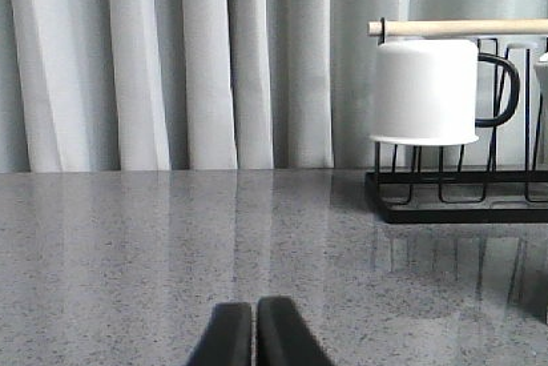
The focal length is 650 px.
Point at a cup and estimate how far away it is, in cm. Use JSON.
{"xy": [424, 84], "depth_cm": 55.0}
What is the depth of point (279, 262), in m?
0.517
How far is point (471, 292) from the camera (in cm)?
46.5
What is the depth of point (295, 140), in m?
0.803
